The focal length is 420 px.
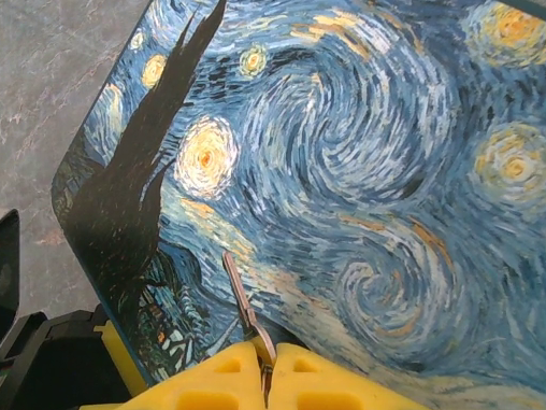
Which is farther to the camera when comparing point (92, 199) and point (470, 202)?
point (92, 199)

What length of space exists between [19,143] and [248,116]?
301mm

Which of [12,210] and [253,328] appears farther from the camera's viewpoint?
[12,210]

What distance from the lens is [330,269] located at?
0.306 ft

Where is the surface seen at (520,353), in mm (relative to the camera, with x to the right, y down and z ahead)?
(42, 25, 71)

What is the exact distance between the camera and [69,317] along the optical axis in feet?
0.567

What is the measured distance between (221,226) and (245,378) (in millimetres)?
45

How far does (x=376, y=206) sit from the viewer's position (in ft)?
0.294

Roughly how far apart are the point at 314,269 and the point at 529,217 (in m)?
0.044

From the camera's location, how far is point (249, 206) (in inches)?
4.24

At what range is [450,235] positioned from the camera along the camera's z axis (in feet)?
0.261

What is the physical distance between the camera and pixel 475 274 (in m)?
0.076

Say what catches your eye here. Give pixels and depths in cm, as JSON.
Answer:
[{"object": "printed tin", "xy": [373, 149], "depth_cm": 9.1}, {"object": "key", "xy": [236, 292], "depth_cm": 10.4}]

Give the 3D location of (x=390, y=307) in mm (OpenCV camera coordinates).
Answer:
(24, 21, 84)

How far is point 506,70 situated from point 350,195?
38 mm

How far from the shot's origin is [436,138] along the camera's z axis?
84mm

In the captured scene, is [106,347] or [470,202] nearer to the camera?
[470,202]

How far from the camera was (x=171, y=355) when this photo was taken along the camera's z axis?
0.376 ft
